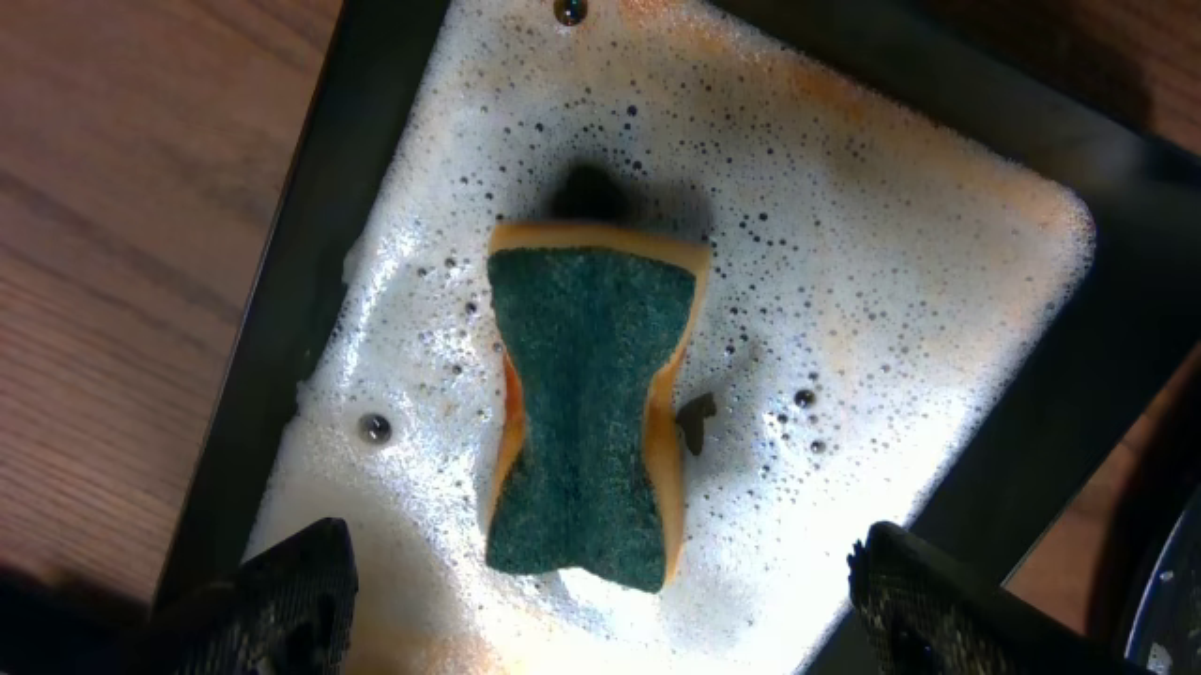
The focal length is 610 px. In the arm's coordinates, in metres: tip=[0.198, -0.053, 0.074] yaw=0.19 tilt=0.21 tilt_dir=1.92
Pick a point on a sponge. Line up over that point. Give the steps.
Sponge: pixel (592, 424)
Spot straight below the gripper: (606, 429)
Gap right in the picture: about -0.003 m
Gap up in the picture: about 0.002 m
Picture right, in the arm's axes = (cos(yaw), sin(yaw)) = (cos(0.19), sin(0.19)) = (0.982, 0.189)
Picture up, in the arm's axes = (-sin(yaw), cos(yaw)) = (-0.189, 0.982)
Move = gap right * picture right + gap up * picture up = -0.003 * (0.982, 0.189) + 0.002 * (-0.189, 0.982) = (-0.003, 0.001) m
New position = tip + move = (0.198, -0.053) + (-0.003, 0.001) = (0.195, -0.052) m
Length of the move = sqrt((-0.003)^2 + 0.001^2) = 0.003 m
Lined up before moving (within 0.02 m)? 0.003 < 0.02, so yes
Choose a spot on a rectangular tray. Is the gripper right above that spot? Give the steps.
Rectangular tray: pixel (312, 227)
Spot straight below the gripper: (606, 429)
Gap right in the picture: about -0.076 m
Gap up in the picture: about 0.045 m
Picture right, in the arm's axes = (cos(yaw), sin(yaw)) = (cos(0.19), sin(0.19)) = (0.982, 0.189)
Picture up, in the arm's axes = (-sin(yaw), cos(yaw)) = (-0.189, 0.982)
Move = gap right * picture right + gap up * picture up = -0.076 * (0.982, 0.189) + 0.045 * (-0.189, 0.982) = (-0.083, 0.030) m
New position = tip + move = (0.198, -0.053) + (-0.083, 0.030) = (0.115, -0.023) m
Length of the move = sqrt((-0.083)^2 + 0.030^2) = 0.088 m
Lined up (within 0.02 m)? 0.088 >= 0.02, so no
